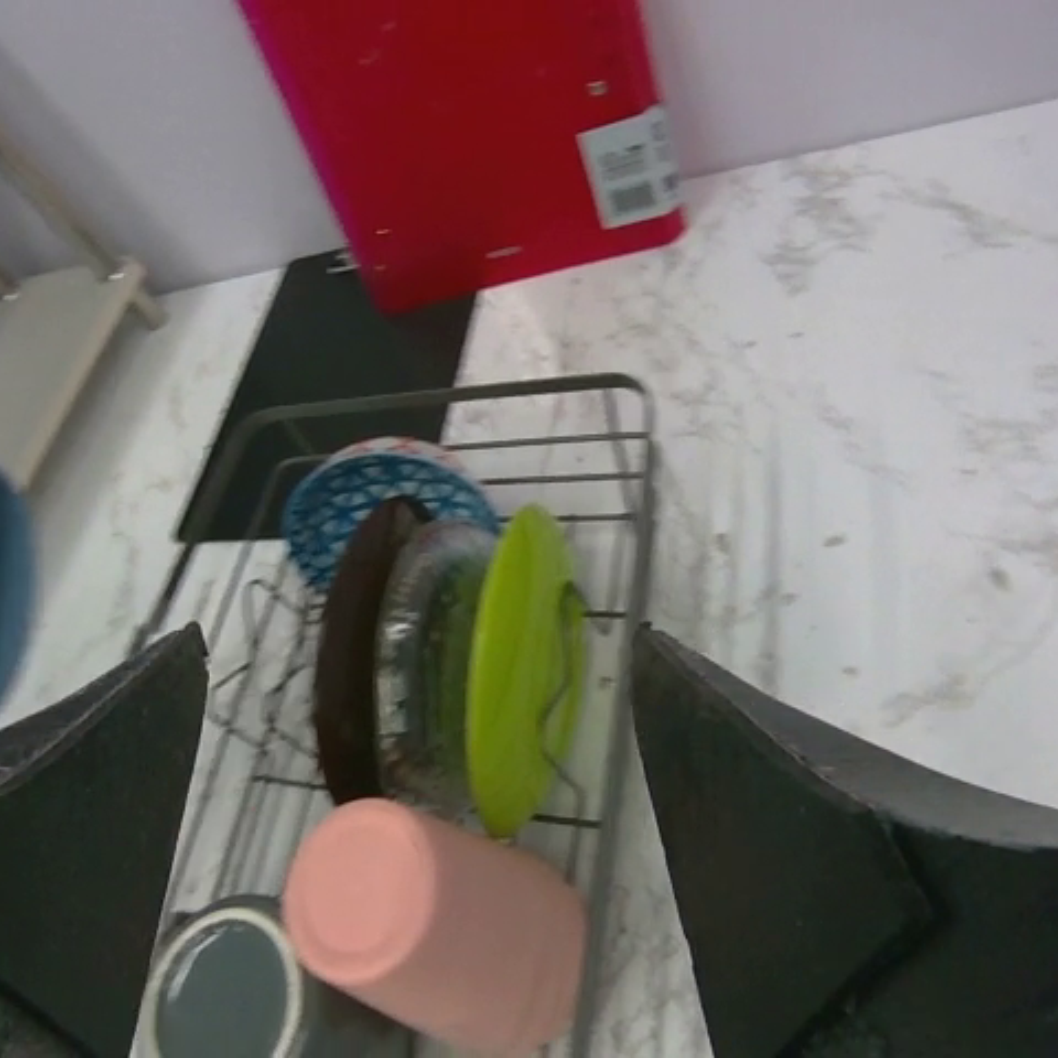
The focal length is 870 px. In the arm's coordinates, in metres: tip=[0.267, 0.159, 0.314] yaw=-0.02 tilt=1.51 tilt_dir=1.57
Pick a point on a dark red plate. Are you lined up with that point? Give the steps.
Dark red plate: pixel (353, 629)
Going straight down, the gripper lands at: (717, 957)
Gap right in the image ≈ -0.099 m
Gap up in the image ≈ 0.110 m
Image right, in the arm's axes = (cos(yaw), sin(yaw)) = (cos(-0.02), sin(-0.02)) = (1.000, -0.020)
Image up, in the arm's axes = (-sin(yaw), cos(yaw)) = (0.020, 1.000)
Move = gap right · image right + gap up · image up = -0.099 · (1.000, -0.020) + 0.110 · (0.020, 1.000) = (-0.097, 0.112) m
New position = tip + move = (0.267, 0.159) + (-0.097, 0.112) = (0.170, 0.271) m
Distance to move = √((-0.097)² + 0.112²) = 0.148 m
Lined up (within 0.02 m)? 0.148 ≥ 0.02, so no
